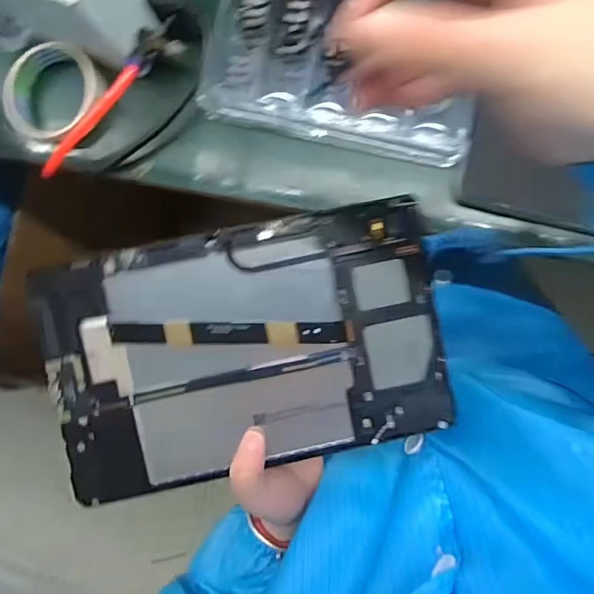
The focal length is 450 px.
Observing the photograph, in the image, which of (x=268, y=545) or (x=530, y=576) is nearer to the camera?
(x=530, y=576)

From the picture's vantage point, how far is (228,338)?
279 millimetres

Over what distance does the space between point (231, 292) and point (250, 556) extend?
19.7 cm

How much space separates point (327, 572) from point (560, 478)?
141 mm

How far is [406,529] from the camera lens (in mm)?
272

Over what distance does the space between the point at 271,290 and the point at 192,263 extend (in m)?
0.050

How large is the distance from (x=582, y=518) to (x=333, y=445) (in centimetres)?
13.6

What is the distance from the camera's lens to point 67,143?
0.399 metres

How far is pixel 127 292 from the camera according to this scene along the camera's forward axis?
0.897 ft

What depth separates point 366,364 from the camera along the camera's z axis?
0.285 meters

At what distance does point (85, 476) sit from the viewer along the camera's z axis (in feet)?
0.929

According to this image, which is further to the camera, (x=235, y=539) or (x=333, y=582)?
(x=235, y=539)

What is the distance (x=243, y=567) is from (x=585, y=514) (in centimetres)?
22.6

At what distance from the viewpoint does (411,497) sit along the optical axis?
0.953 feet

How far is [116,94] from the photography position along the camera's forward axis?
1.264 feet

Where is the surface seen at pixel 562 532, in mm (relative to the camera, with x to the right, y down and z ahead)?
(135, 119, 233)

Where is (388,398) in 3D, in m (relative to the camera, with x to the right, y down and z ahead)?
(0.058, 0.064, 0.288)

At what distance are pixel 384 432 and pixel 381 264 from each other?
106 millimetres

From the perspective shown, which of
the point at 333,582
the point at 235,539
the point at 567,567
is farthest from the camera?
the point at 235,539

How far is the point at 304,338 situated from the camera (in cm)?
28.2

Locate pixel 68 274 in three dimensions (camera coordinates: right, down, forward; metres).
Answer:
(-0.135, -0.014, 0.270)

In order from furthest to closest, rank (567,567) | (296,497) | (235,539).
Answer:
(235,539) → (296,497) → (567,567)
